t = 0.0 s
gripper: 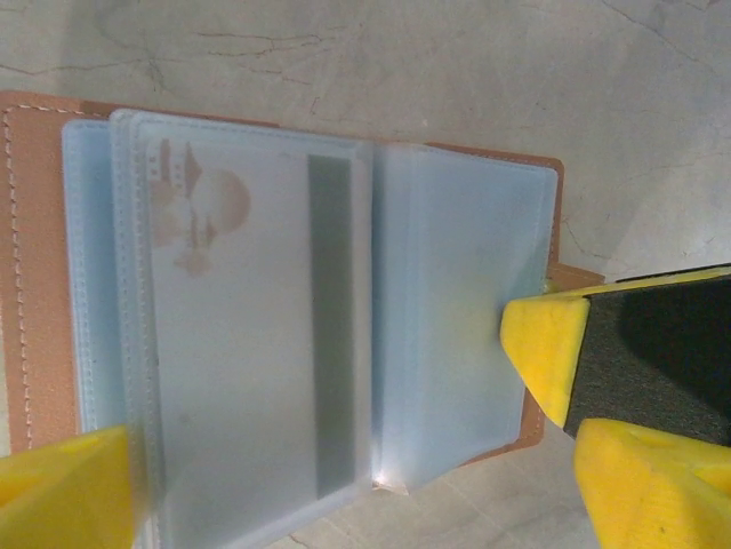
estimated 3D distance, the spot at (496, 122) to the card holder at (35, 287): 13.4 centimetres
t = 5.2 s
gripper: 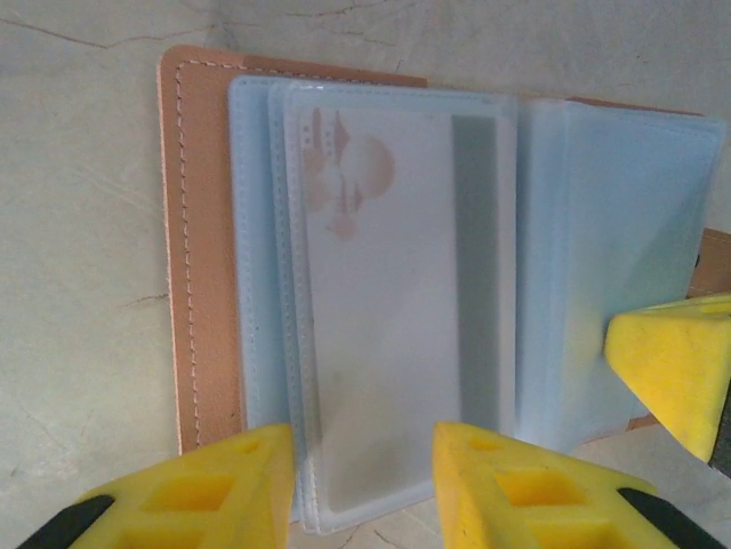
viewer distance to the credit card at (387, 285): 9.9 centimetres
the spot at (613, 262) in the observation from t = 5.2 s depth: 12.9 centimetres
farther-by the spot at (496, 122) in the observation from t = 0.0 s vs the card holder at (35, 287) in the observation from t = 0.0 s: 5.6 centimetres
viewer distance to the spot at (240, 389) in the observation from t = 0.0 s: 9.6 centimetres
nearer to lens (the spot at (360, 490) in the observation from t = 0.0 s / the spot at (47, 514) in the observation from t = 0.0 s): the spot at (47, 514) in the observation from t = 0.0 s
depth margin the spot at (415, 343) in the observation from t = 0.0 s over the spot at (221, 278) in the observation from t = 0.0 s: 3.0 centimetres
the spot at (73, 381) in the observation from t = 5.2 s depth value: 9.0 centimetres
